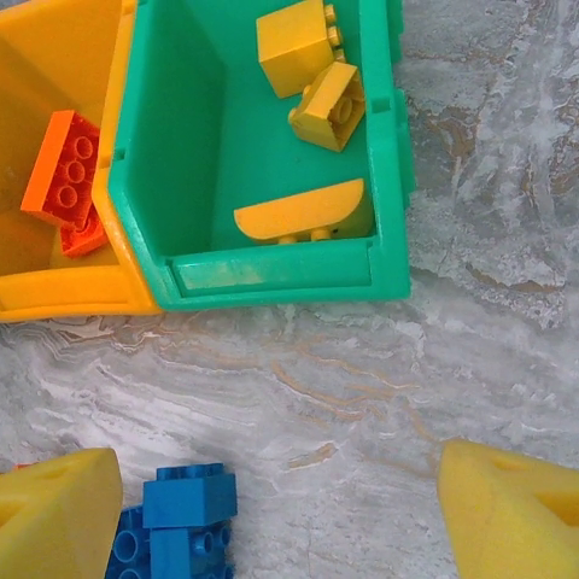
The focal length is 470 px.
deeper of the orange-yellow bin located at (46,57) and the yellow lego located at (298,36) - the orange-yellow bin
